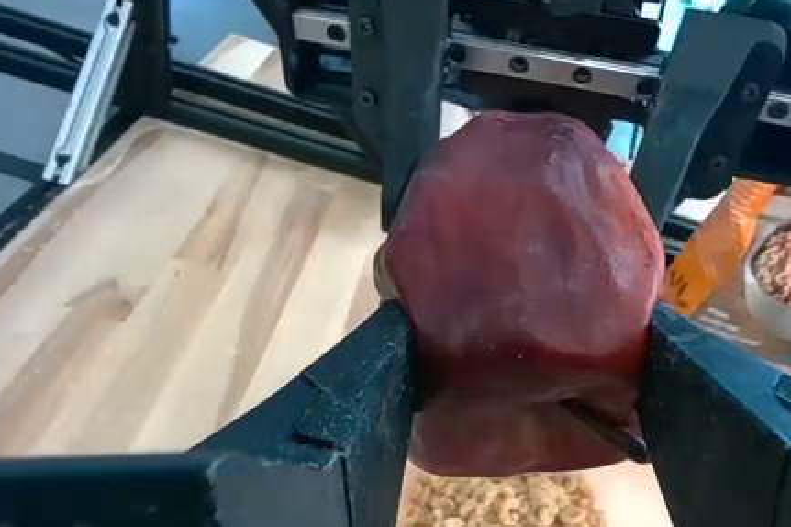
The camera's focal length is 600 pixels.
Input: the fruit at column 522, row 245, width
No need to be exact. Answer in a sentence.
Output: A gripper closing on the fruit at column 522, row 245 needs an opening of about 4 centimeters.
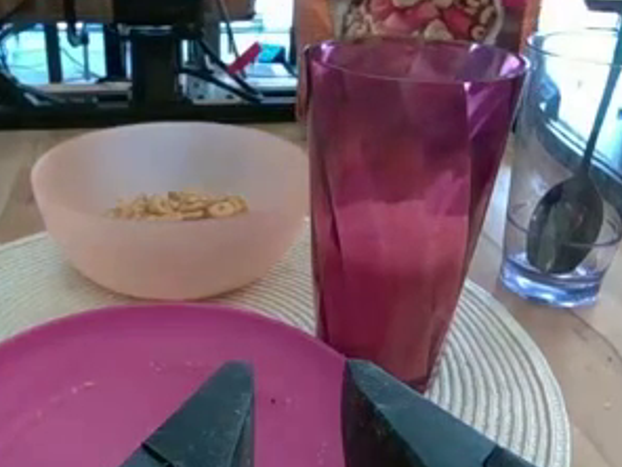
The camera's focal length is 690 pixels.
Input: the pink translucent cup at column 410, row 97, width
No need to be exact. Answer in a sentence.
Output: A gripper closing on the pink translucent cup at column 410, row 97 needs an opening of about 8 centimeters.
